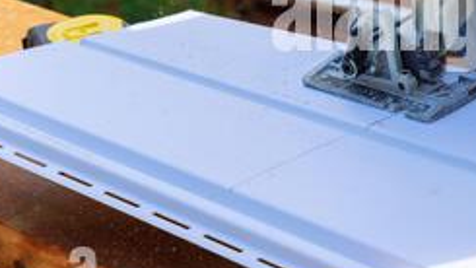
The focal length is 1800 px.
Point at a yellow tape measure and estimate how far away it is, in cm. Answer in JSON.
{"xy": [72, 30], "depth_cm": 134.1}
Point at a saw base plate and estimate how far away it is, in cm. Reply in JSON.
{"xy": [459, 82], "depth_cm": 119.6}
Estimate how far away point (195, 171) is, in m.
1.079
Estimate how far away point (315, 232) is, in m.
1.022
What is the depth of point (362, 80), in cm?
121.1
